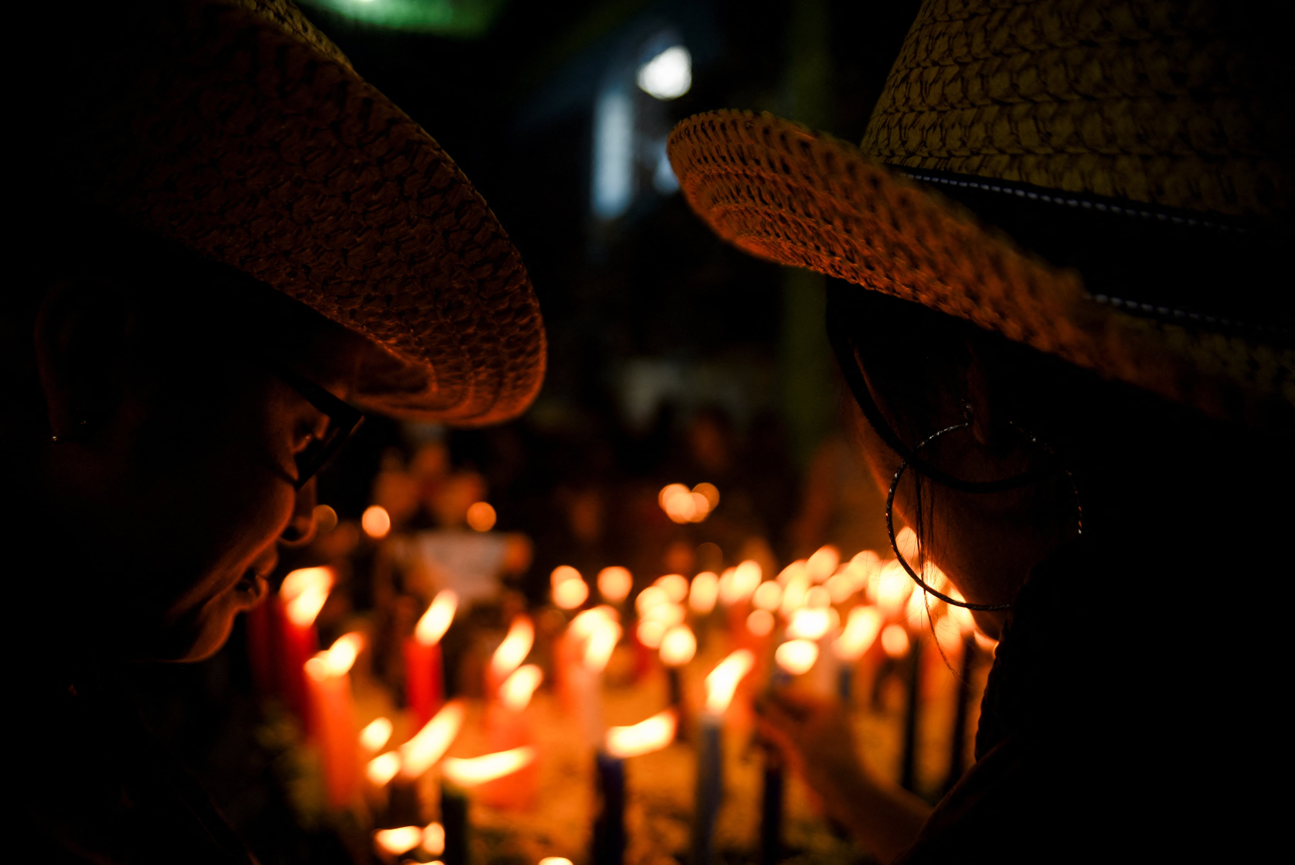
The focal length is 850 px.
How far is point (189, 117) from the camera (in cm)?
24.4
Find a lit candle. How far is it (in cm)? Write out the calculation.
Location: (336, 716)
Edge pixels: (338, 637), (339, 807)
Apparent size = sqrt((339 - 338)^2 + (807 - 637)^2) = 170 px
Physical size ≈ 10.0 cm
Distance = focal length * physical size / apparent size = 850 * 10.0 / 170 = 50.0 cm
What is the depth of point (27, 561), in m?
0.270
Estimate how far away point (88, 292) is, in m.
0.269
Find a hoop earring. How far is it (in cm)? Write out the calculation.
Location: (891, 514)
Edge pixels: (894, 551), (1065, 468)
Apparent size = sqrt((1065 - 894)^2 + (551 - 468)^2) = 190 px
Physical size ≈ 6.8 cm
Distance = focal length * physical size / apparent size = 850 * 6.8 / 190 = 30.4 cm
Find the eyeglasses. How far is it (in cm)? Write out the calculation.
Location: (330, 435)
Edge pixels: (317, 385), (319, 472)
Apparent size = sqrt((319 - 317)^2 + (472 - 385)^2) = 87 px
Physical size ≈ 3.4 cm
Distance = focal length * physical size / apparent size = 850 * 3.4 / 87 = 33.2 cm
